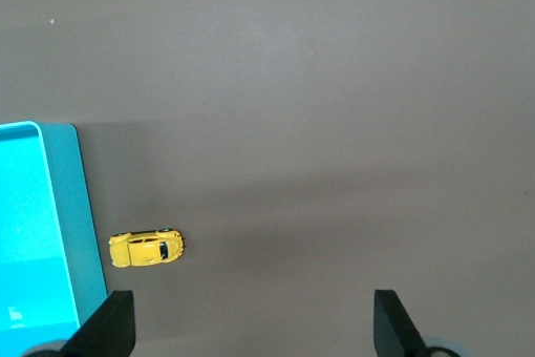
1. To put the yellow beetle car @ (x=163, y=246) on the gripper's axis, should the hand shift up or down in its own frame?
The gripper should go down.
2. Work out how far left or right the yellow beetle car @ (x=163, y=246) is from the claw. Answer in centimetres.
Maybe 15.8 cm to the left.
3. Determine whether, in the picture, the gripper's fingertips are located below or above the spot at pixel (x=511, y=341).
In the picture, the gripper's fingertips are above the spot at pixel (x=511, y=341).
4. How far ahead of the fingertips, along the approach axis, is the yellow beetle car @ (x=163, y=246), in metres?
About 0.403 m, forward only.
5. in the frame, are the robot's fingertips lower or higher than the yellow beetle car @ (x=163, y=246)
In the frame, the robot's fingertips appear lower than the yellow beetle car @ (x=163, y=246).
